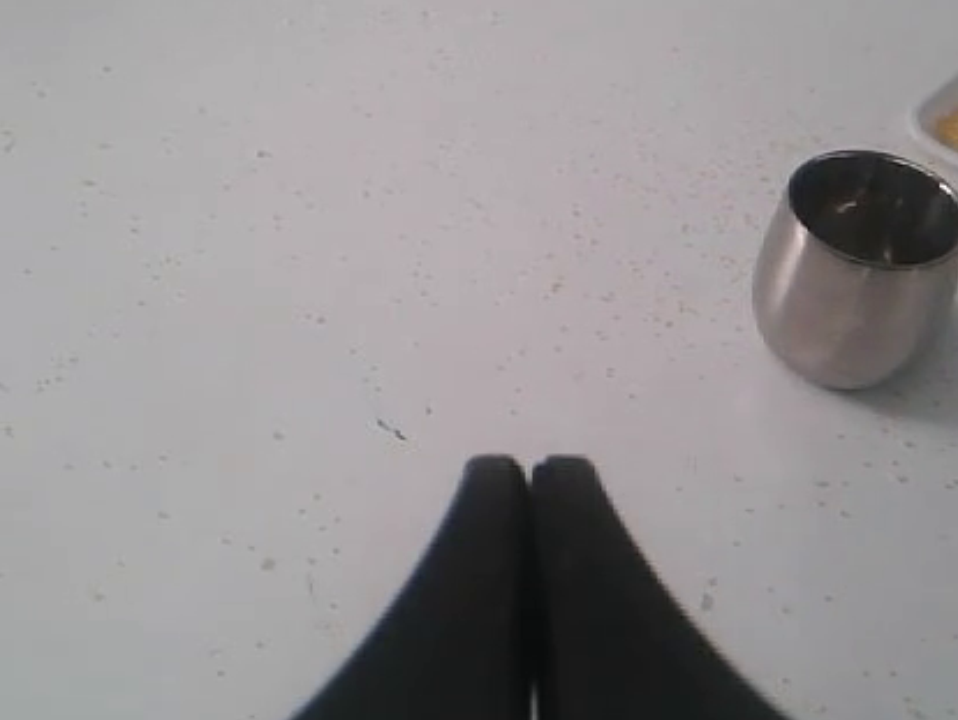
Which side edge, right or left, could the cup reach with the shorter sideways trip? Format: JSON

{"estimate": "right"}

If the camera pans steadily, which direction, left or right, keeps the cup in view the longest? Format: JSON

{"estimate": "right"}

